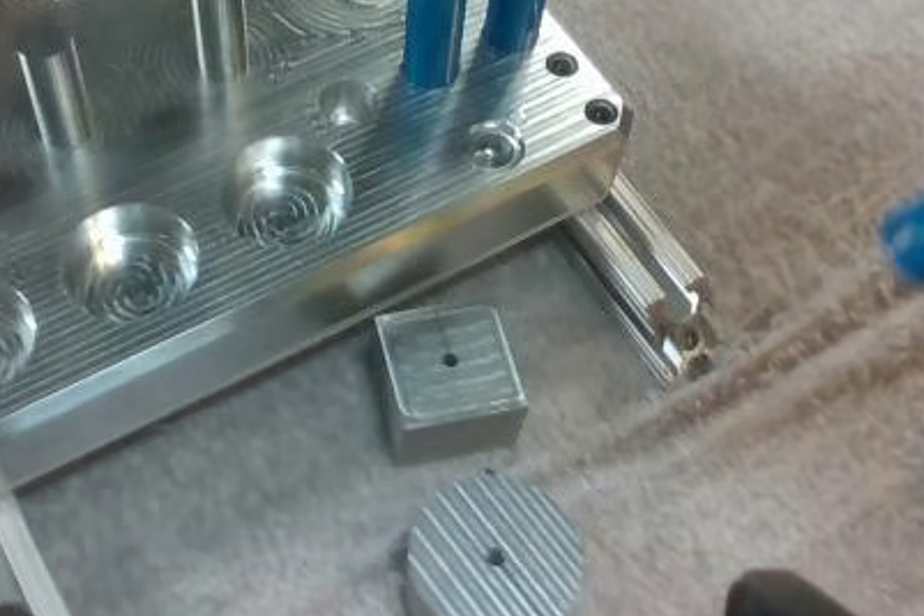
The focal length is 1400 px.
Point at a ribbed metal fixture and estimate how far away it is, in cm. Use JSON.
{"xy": [494, 582], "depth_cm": 39.1}
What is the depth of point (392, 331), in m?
0.43
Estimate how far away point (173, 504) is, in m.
0.43
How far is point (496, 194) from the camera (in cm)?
42.9
